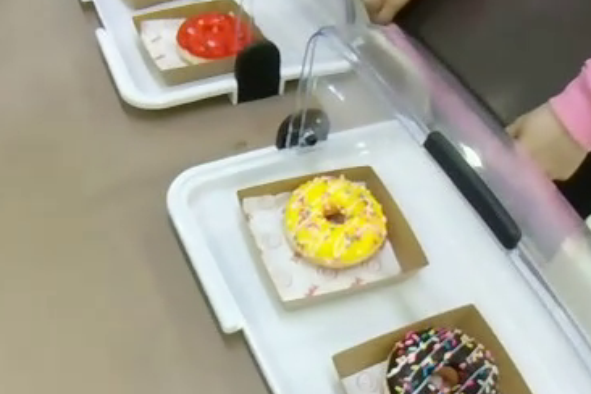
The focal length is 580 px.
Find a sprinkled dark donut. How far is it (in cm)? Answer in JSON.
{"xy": [441, 375], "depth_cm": 44.7}
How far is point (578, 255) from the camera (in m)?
0.347
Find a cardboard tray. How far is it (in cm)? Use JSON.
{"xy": [186, 75], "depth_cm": 64.9}
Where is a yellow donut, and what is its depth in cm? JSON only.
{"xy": [333, 217], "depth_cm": 53.9}
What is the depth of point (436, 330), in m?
0.470
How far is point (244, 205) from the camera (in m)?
0.543
